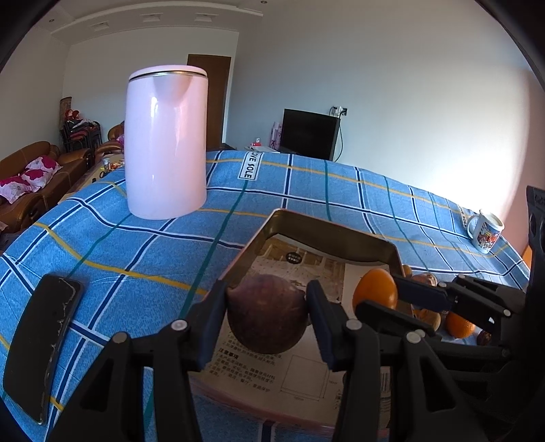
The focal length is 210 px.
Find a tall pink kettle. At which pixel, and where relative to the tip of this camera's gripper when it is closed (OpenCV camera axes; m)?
(166, 143), offset (-0.128, -0.149, 0.096)

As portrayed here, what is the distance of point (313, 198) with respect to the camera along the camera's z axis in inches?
14.79

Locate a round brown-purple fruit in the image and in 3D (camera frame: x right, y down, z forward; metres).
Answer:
(267, 314), at (0.001, 0.040, 0.097)

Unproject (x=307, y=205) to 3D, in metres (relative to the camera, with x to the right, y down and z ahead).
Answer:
(0.072, -0.047, 0.358)

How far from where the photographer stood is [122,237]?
221 mm

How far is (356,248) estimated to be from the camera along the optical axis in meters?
0.228

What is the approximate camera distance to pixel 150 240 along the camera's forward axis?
0.731ft

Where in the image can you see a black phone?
(37, 350)

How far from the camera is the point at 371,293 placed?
121 mm

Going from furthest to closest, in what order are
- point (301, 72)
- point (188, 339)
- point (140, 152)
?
point (301, 72)
point (140, 152)
point (188, 339)

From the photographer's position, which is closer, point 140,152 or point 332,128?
point 140,152

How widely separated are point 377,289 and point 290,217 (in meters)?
0.140

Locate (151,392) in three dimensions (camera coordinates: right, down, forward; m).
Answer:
(-0.078, 0.107, 0.093)

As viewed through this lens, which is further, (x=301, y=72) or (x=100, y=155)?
(x=100, y=155)

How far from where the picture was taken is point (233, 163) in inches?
15.85

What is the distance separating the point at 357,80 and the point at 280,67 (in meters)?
1.298

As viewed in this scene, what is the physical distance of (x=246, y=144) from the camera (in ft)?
10.656

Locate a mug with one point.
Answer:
(485, 231)

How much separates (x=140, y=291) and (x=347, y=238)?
0.224m

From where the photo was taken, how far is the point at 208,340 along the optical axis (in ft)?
0.243

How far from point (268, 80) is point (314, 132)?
148.4 centimetres

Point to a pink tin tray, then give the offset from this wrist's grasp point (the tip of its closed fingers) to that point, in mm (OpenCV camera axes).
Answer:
[326, 228], offset (69, -39, 100)
